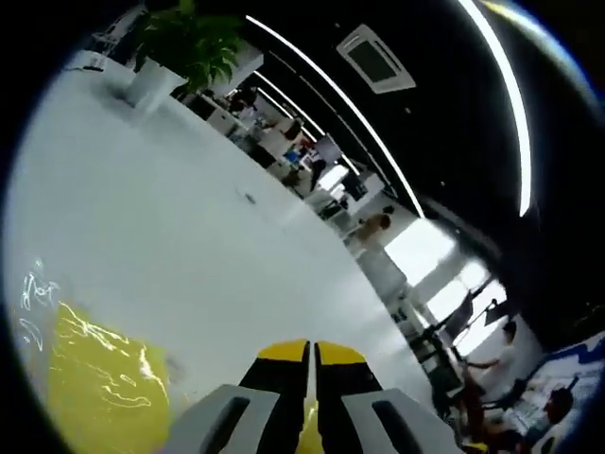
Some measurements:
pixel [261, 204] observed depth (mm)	510
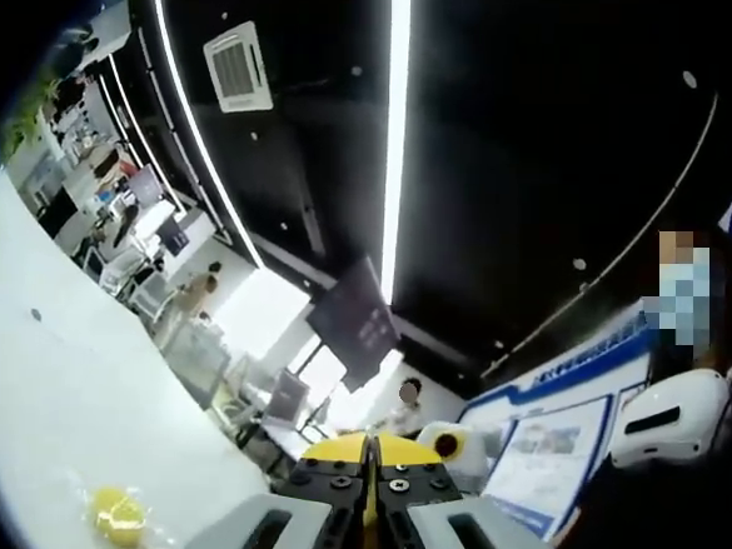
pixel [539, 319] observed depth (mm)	2342
